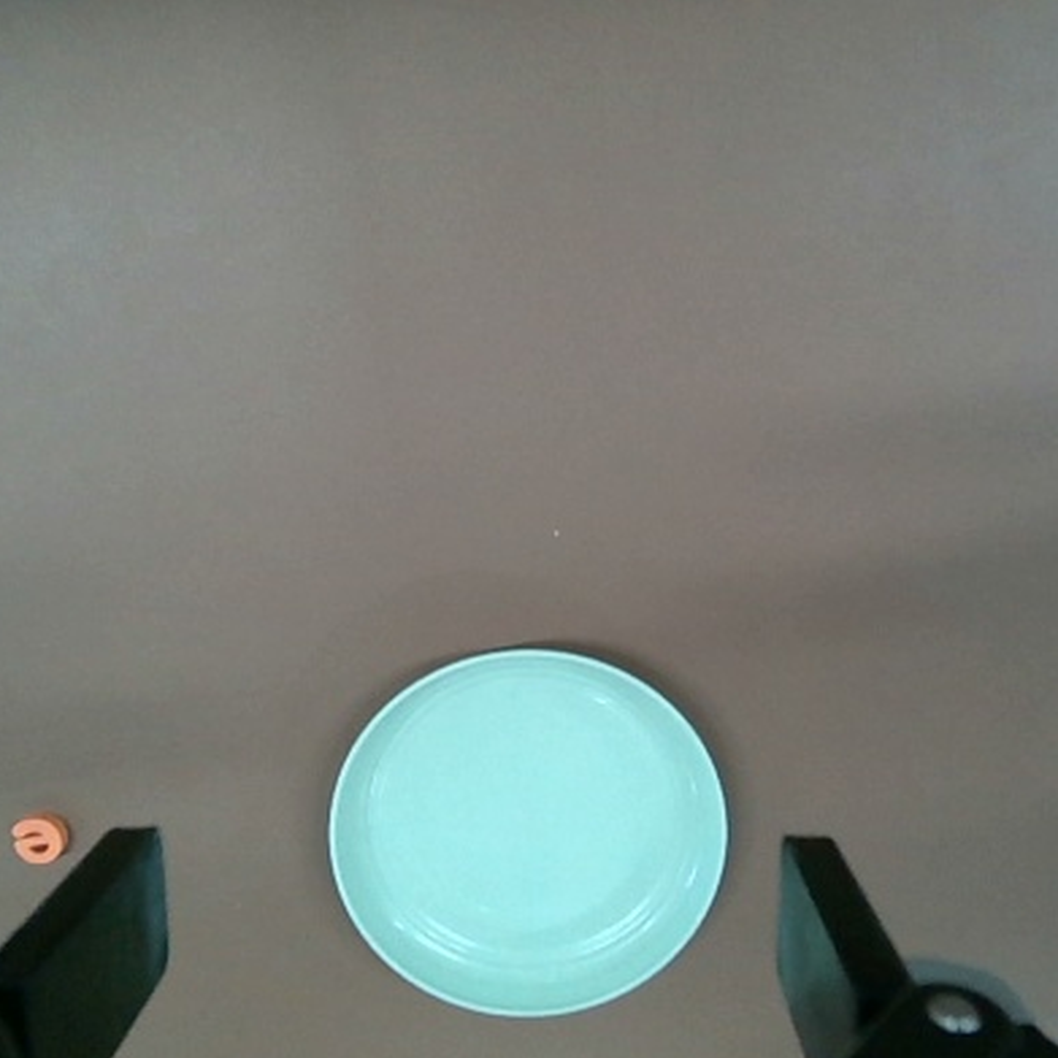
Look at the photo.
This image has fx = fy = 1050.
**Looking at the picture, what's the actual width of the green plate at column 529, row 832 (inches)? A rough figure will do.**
8in

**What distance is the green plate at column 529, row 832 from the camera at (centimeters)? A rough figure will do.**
54cm

